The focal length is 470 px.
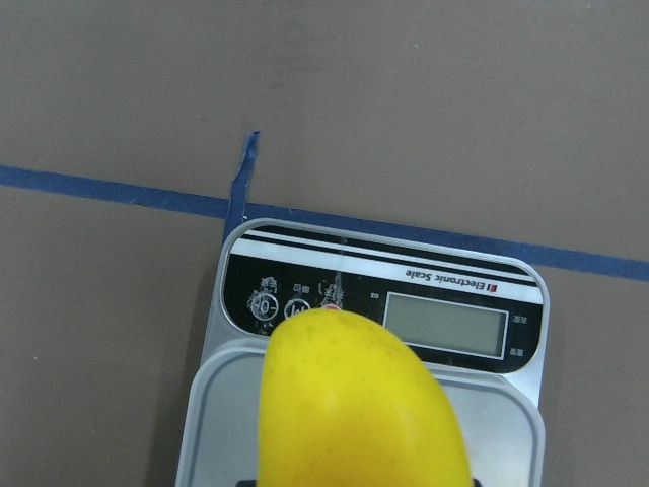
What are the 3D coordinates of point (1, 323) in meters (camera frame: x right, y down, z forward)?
(-0.155, 0.037, 0.225)

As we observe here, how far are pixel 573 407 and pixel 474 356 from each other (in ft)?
0.210

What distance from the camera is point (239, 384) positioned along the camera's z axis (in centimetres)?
19.1

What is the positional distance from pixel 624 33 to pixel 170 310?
10.46 inches

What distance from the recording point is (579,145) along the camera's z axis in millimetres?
234

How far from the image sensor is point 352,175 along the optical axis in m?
0.231

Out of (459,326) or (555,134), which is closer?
(459,326)

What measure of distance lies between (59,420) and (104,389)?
26mm

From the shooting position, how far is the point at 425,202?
0.231 metres

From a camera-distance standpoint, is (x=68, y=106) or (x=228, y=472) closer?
(x=228, y=472)

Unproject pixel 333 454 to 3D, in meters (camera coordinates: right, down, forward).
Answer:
(0.003, 0.065, 0.148)

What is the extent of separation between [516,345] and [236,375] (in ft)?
0.395

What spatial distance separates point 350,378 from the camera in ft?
0.509

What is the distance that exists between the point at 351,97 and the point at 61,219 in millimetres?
154

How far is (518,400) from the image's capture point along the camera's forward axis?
19.4 cm

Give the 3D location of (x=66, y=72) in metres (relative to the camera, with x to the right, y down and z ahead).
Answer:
(-0.128, -0.086, 0.233)

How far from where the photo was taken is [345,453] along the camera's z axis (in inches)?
5.79

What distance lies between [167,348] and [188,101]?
120mm

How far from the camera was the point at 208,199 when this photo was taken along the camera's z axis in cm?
22.9

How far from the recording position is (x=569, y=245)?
0.230m

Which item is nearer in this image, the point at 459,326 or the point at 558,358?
the point at 459,326
